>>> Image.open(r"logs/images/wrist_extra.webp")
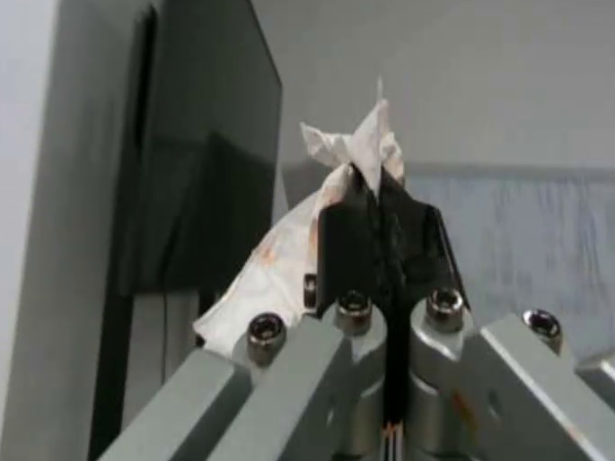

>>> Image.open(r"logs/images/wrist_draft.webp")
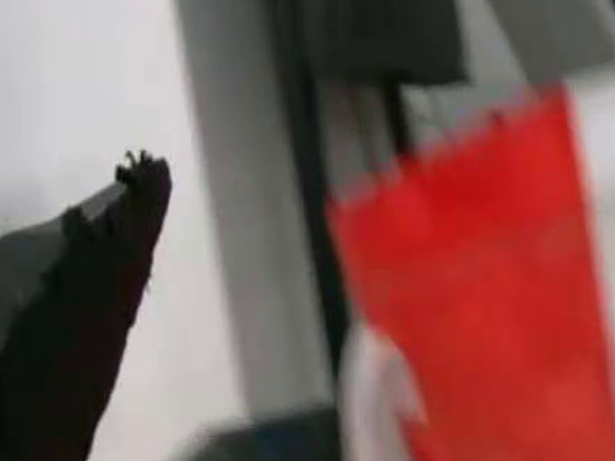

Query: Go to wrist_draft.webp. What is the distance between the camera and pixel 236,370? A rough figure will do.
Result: 3 feet
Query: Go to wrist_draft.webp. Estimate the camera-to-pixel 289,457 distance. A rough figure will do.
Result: 2 feet
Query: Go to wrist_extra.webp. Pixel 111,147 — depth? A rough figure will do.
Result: 3 feet
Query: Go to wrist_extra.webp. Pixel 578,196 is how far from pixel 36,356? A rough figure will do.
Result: 9 feet
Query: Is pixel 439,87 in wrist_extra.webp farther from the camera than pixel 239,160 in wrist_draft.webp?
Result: yes
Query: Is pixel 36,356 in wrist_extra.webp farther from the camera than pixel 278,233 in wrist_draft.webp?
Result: no
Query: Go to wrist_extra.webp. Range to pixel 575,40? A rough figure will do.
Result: 9 feet
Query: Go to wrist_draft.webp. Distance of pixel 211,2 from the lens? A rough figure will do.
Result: 3 feet
